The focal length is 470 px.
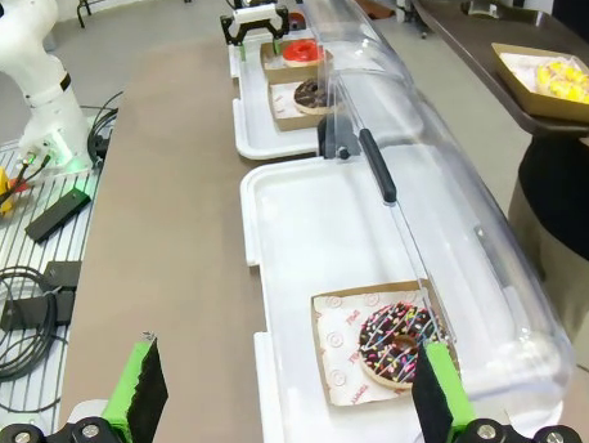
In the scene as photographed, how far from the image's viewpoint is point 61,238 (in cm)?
85.7

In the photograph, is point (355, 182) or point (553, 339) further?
point (355, 182)

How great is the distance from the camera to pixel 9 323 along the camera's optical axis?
0.715 m

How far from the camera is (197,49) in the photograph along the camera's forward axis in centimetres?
105.5

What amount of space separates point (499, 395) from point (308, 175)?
1.446 feet

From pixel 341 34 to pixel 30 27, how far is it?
0.637 m

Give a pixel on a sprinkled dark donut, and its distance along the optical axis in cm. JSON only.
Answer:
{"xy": [398, 344], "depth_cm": 45.2}

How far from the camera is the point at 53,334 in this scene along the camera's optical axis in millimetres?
704

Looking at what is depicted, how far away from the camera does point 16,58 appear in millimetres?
797

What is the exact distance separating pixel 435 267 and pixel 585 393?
0.837 ft

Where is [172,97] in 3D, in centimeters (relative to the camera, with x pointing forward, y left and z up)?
(90.4, 24.5, 25.3)

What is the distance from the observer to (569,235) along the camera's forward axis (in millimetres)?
611

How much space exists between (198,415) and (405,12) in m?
3.290

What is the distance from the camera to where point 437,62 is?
2747mm

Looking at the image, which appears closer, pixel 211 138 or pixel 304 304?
pixel 304 304

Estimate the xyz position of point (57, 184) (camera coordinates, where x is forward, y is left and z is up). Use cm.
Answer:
(97.5, 54.3, 8.6)

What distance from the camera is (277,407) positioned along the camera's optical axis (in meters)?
0.435

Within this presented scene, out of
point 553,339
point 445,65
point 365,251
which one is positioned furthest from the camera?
point 445,65
